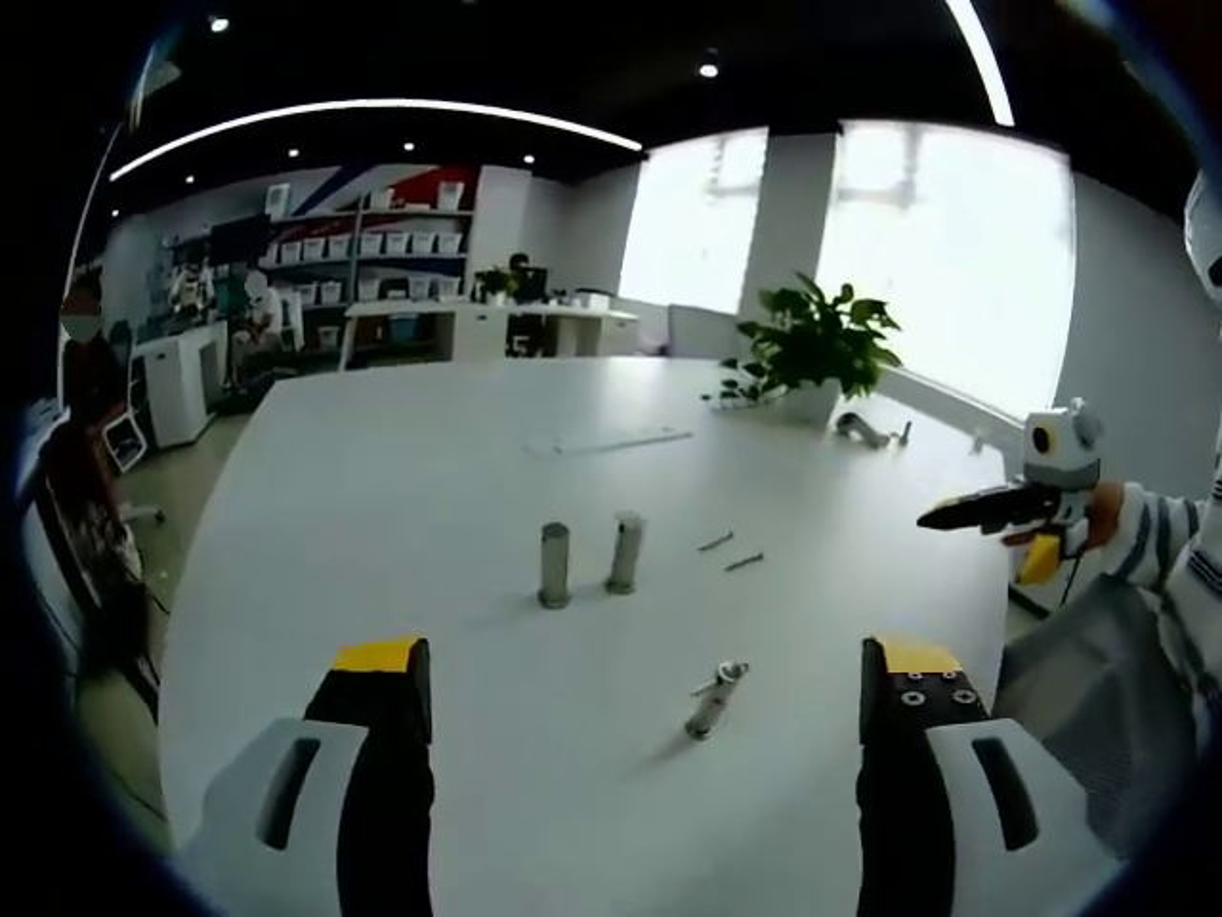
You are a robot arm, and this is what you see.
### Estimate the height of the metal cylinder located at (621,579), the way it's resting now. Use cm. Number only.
6.5

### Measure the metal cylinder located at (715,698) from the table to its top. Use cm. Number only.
6.4

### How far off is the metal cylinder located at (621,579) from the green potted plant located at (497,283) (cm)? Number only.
327.5

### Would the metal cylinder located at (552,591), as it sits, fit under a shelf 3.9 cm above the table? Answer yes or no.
no

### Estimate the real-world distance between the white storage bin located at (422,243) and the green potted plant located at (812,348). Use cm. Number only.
484.0

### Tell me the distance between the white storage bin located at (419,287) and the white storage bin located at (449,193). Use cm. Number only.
124.2

